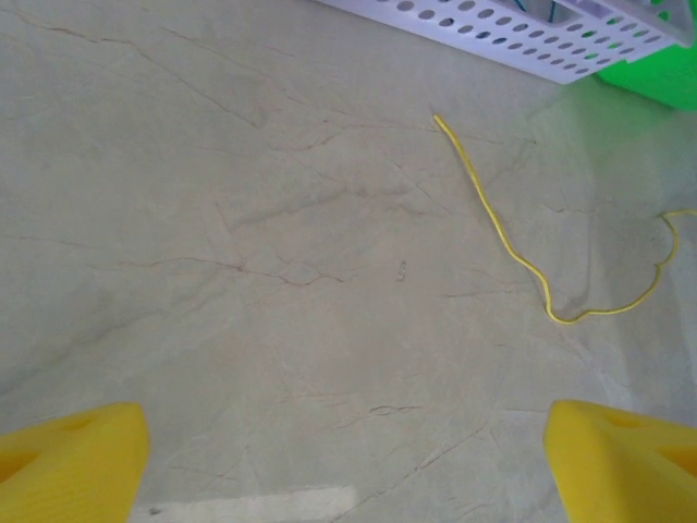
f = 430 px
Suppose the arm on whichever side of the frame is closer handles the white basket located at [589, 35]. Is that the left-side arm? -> no
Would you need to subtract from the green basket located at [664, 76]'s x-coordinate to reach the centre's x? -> yes
